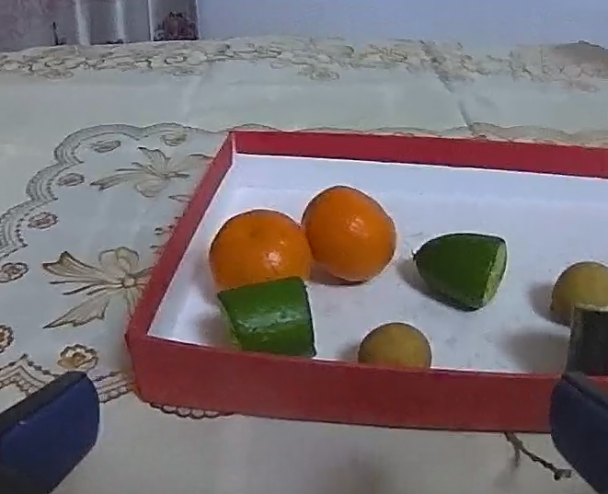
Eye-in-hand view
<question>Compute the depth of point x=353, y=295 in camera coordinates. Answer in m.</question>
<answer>0.312 meters.</answer>
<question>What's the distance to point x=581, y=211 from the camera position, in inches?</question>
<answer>14.8 inches.</answer>
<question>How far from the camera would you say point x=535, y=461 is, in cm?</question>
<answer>22.9 centimeters.</answer>
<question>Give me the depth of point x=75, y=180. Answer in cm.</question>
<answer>41.7 centimeters.</answer>
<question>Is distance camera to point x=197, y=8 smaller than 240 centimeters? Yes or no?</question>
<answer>Yes.</answer>
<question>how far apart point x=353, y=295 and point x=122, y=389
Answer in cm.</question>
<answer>11.3 centimeters.</answer>
